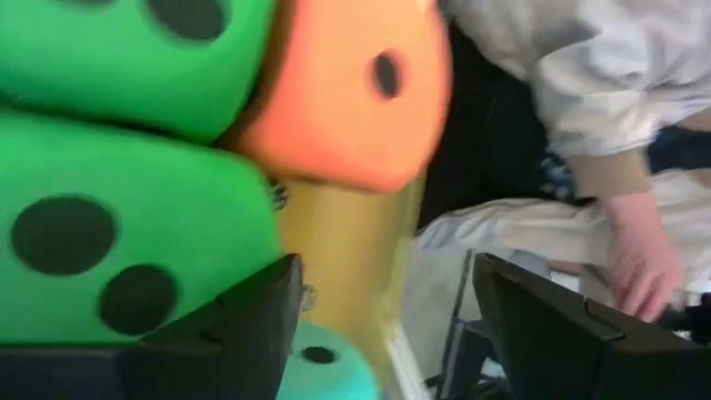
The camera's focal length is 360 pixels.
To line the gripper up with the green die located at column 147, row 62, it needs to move 2.1 inches to the left.
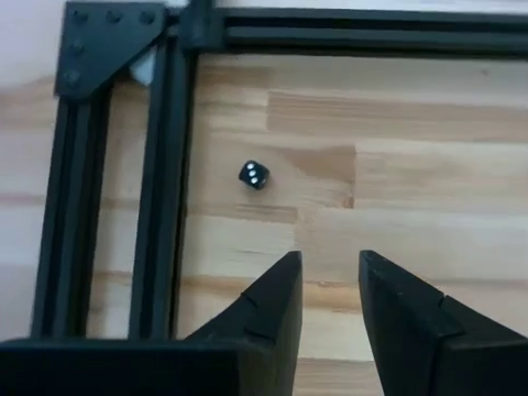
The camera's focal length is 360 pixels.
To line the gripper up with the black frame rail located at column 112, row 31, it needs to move 4.8 inches to the left.
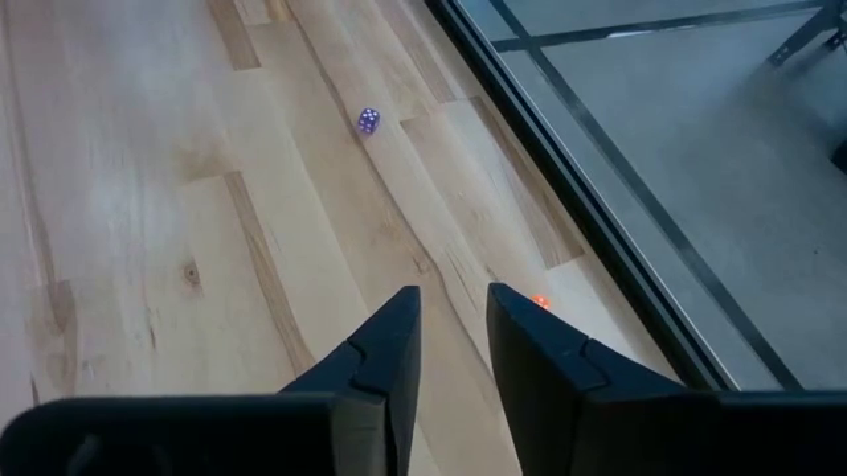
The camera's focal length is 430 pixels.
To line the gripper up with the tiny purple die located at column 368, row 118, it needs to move 2.0 inches to the left.
